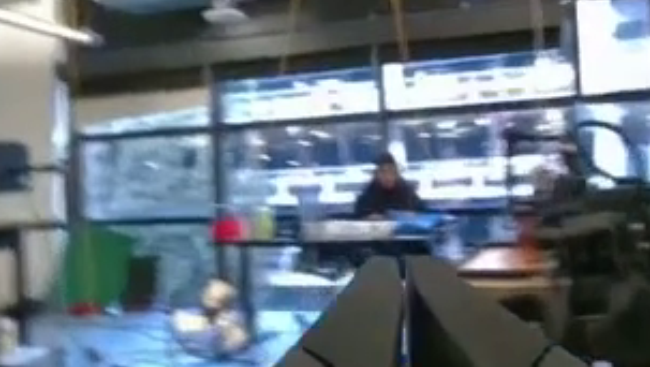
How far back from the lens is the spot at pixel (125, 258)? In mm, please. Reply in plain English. The spot at pixel (125, 258) appears at a camera distance of 5277 mm.
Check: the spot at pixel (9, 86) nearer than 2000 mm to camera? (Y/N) N
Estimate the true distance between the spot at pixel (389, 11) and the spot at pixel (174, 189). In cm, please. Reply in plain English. Measured in 3D, the distance from the spot at pixel (389, 11) to the spot at pixel (174, 189) is 201.8 cm.
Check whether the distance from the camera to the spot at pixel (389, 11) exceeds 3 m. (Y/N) Y
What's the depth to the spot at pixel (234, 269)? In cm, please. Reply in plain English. Along the camera's viewing axis, the spot at pixel (234, 269) is 490.5 cm out.
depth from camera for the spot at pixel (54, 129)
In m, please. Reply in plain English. From the lens, the spot at pixel (54, 129) is about 4.922 m away.
